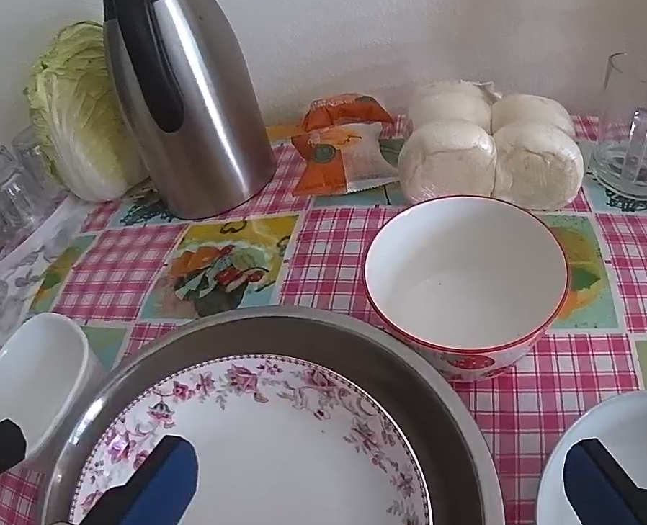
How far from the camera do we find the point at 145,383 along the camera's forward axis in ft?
0.78

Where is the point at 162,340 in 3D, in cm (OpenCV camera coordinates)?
(-9.6, 4.4, 24.7)

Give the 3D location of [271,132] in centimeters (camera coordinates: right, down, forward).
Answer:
(-6.5, -15.9, 52.4)

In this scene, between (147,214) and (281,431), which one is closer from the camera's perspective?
(281,431)

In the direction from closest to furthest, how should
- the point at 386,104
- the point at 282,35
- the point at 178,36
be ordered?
the point at 178,36 → the point at 282,35 → the point at 386,104

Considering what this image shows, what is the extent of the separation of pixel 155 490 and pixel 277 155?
430mm

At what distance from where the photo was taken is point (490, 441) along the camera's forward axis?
0.710 ft

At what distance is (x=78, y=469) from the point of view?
20.4 centimetres

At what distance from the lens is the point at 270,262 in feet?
1.16

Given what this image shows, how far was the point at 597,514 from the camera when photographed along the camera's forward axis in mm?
72

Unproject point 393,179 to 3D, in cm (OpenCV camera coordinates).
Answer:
(5.7, -7.0, 36.7)

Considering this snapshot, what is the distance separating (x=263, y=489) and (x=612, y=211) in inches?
13.44

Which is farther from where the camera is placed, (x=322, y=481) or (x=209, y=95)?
(x=209, y=95)

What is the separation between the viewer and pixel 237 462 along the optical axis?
0.700ft

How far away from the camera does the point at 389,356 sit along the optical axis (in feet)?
0.68

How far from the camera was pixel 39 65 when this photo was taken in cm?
35.3

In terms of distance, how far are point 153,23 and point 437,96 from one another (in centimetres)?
23.4

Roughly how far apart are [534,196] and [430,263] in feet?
0.37

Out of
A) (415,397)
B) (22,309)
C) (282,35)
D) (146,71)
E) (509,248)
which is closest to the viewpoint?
(415,397)

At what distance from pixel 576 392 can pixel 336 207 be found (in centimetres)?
24.4

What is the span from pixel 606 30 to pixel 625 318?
361mm

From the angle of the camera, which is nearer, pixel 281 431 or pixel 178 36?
pixel 281 431

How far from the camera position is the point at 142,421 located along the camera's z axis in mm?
218
